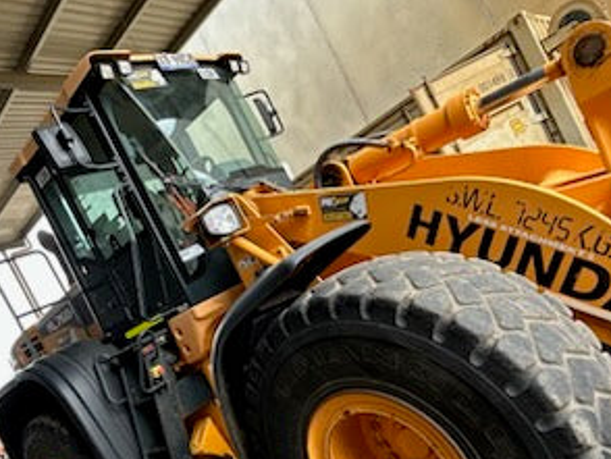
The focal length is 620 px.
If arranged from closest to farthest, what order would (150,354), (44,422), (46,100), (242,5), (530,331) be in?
(530,331)
(150,354)
(44,422)
(46,100)
(242,5)

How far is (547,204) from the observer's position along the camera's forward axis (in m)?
2.13

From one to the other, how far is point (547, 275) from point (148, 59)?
7.45 feet

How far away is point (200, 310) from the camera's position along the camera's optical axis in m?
2.93

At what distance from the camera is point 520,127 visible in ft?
23.5

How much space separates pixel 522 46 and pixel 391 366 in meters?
6.56

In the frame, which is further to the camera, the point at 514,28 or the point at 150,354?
the point at 514,28

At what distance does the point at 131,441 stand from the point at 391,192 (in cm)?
178

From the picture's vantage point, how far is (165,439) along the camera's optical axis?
2868 millimetres

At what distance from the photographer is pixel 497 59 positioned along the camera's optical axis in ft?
24.3

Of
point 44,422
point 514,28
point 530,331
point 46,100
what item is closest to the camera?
point 530,331

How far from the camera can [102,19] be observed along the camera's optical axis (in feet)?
30.0

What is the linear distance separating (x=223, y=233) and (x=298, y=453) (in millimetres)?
1080

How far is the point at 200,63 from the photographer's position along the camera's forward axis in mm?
3642

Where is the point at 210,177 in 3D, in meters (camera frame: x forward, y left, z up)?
(3.24, 0.50, 0.25)

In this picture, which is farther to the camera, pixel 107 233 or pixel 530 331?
pixel 107 233

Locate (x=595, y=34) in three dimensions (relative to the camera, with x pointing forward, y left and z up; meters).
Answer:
(2.34, -1.01, 0.67)

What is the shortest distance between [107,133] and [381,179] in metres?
1.38

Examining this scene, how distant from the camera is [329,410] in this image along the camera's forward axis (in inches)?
77.0

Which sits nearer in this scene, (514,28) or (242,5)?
(514,28)

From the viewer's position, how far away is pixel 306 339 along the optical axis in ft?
6.32

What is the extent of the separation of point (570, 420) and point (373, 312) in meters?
0.59

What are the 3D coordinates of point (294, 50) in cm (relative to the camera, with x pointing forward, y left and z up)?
(1220, 25, 328)
